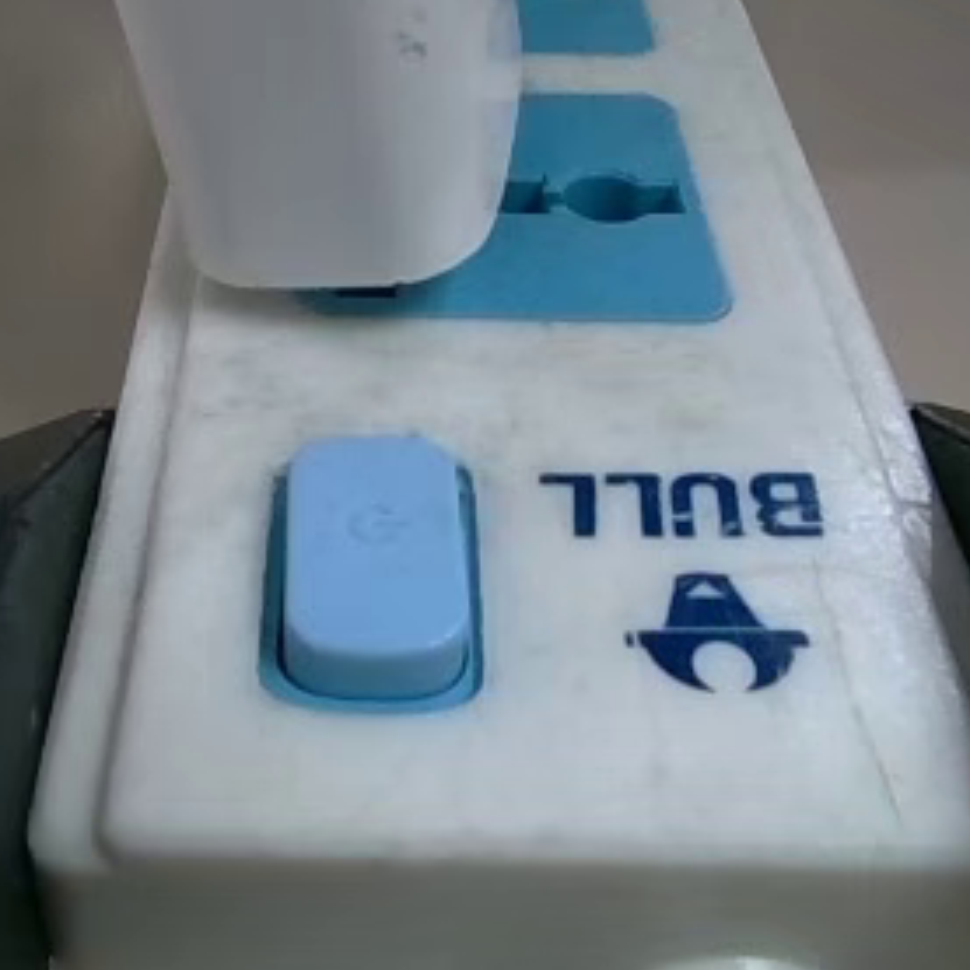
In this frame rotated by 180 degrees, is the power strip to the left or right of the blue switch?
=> left
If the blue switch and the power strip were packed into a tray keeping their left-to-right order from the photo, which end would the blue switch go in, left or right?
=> left
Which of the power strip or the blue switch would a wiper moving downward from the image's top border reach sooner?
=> the blue switch
